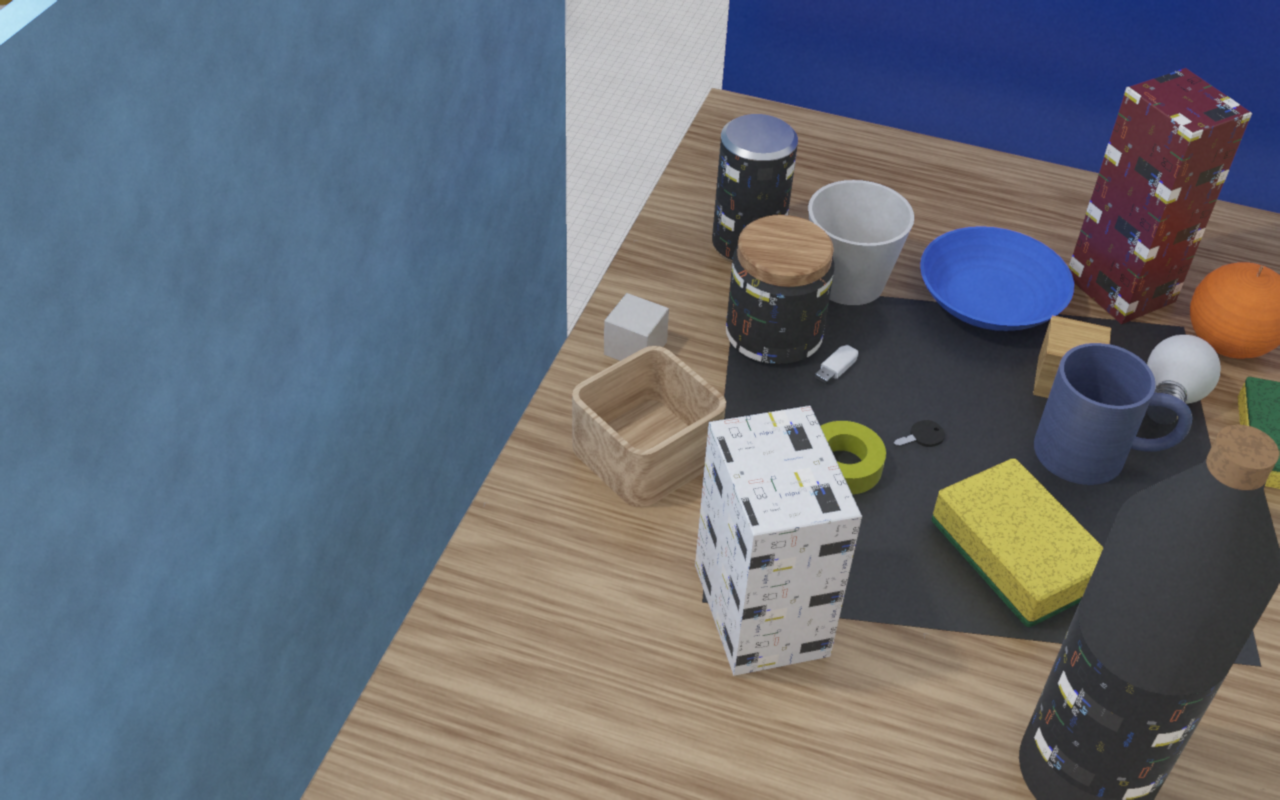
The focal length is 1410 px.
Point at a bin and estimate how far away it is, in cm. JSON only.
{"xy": [645, 419], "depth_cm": 112.8}
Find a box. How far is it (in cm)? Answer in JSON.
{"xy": [1155, 192], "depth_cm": 114.3}
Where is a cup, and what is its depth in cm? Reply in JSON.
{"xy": [861, 223], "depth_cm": 125.6}
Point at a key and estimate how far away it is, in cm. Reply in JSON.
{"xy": [923, 434], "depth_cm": 112.6}
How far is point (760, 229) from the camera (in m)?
1.147
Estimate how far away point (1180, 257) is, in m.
1.205
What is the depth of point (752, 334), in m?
1.160
